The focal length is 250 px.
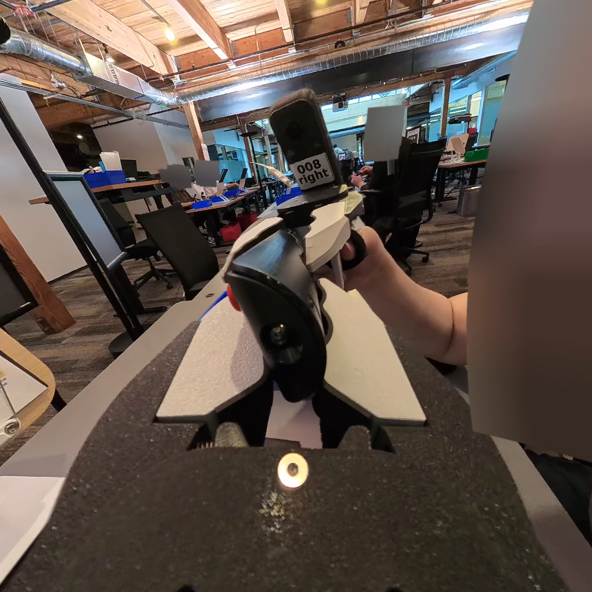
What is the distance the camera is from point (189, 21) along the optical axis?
341.4cm

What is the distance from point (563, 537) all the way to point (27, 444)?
73.9 cm

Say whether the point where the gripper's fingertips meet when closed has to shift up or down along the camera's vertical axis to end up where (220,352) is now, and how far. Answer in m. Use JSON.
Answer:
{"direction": "down", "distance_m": 0.026}

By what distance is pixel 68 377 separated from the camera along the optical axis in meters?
1.78

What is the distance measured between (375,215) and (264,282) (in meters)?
2.22

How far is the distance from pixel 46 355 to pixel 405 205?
322.1 centimetres

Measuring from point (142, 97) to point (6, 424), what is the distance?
6.19 m

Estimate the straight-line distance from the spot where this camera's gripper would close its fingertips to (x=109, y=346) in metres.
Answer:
2.31

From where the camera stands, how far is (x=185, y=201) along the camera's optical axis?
4.25 m

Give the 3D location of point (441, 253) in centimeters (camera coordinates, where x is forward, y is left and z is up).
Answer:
(265.4, -156.0, 45.6)

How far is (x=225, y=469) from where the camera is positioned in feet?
0.16

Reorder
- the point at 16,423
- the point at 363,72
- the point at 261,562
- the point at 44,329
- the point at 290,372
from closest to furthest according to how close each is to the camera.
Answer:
the point at 261,562 → the point at 290,372 → the point at 16,423 → the point at 44,329 → the point at 363,72

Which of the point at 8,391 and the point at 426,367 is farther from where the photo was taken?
the point at 8,391

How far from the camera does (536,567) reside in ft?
0.14

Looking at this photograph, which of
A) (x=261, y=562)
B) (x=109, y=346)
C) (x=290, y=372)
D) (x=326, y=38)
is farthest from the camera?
(x=326, y=38)

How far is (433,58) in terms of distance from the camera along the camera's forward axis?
4.70m

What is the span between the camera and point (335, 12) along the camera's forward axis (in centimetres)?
444.4

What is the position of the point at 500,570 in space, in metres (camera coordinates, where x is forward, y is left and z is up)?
(0.038, -0.032, -0.043)

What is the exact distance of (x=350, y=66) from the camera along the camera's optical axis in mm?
4909

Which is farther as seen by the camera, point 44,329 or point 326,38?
point 326,38

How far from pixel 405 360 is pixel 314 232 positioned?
0.350 feet

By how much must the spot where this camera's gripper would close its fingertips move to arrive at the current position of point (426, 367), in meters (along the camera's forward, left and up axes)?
(-0.067, -0.042, -0.030)

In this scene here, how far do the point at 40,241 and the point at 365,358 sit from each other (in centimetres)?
588.3

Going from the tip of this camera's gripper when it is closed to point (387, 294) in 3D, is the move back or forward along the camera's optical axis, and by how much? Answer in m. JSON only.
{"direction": "forward", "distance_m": 0.168}

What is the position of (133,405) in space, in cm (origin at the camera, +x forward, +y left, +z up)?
(6.4, 4.2, -2.8)

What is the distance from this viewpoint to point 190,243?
1504mm

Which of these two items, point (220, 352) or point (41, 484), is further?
point (41, 484)
